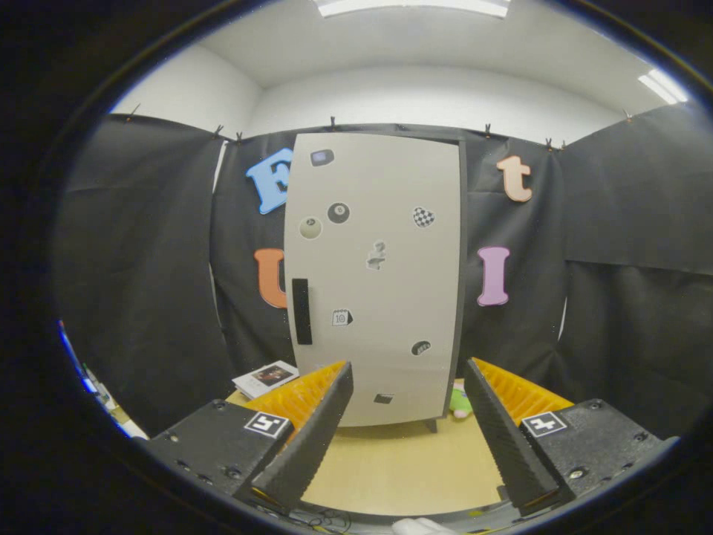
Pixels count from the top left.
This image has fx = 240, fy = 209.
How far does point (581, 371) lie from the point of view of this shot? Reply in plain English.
That's 61.0 cm.
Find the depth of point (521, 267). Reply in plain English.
Roughly 90.8 cm.
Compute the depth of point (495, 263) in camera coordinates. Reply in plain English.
Point (495, 263) sits about 91.0 cm away.
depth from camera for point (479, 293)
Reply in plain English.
94.8 cm from the camera.
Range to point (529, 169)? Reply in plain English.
About 83.5 cm from the camera.
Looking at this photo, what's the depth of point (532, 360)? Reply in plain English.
88.9 cm, roughly.
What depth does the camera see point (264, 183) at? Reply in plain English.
104.4 cm.
